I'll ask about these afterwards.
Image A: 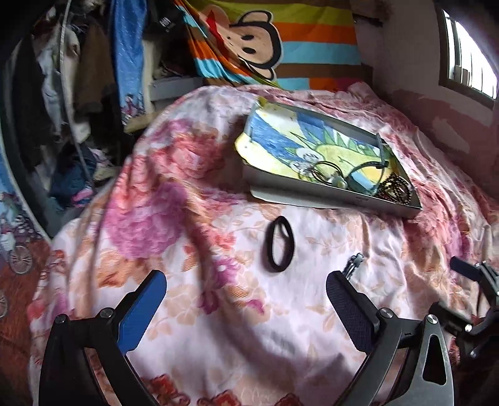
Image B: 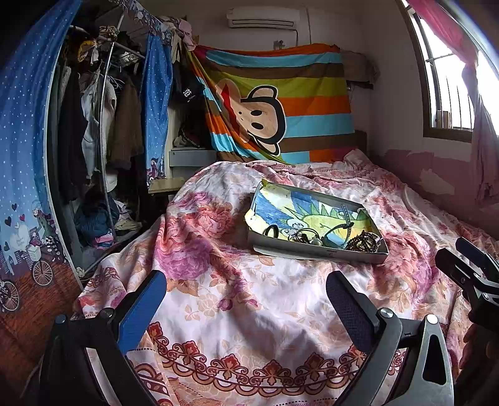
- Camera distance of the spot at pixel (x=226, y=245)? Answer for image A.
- The depth of the spot at pixel (x=226, y=245) is 18.4 centimeters.
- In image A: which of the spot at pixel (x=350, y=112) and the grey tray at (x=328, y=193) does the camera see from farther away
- Of the spot at pixel (x=350, y=112) and the grey tray at (x=328, y=193), the one sitting further away is the spot at pixel (x=350, y=112).
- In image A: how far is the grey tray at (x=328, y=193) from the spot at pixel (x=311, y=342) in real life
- A string stretched from the spot at pixel (x=311, y=342) to the grey tray at (x=328, y=193) would measure 19.8 centimeters.
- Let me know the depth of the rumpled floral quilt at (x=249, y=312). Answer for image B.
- Relative to the camera, the rumpled floral quilt at (x=249, y=312) sits at a depth of 23.0 centimeters.
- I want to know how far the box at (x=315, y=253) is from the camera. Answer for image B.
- Seen from the camera, the box at (x=315, y=253) lies at a depth of 38.5 centimeters.
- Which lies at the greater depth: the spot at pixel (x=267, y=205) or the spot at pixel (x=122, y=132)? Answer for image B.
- Between the spot at pixel (x=267, y=205) and the spot at pixel (x=122, y=132), the greater distance from the camera belongs to the spot at pixel (x=122, y=132).
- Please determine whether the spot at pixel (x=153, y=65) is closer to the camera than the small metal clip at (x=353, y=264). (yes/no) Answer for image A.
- No.
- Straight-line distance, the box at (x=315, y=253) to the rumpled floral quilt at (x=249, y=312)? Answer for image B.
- Measured in 3D, the distance from the box at (x=315, y=253) to the rumpled floral quilt at (x=249, y=312) is 21.5 centimeters.
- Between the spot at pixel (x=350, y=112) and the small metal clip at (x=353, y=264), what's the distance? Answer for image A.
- A straight line from the spot at pixel (x=350, y=112) to the small metal clip at (x=353, y=264) would be 116.8 centimeters long.
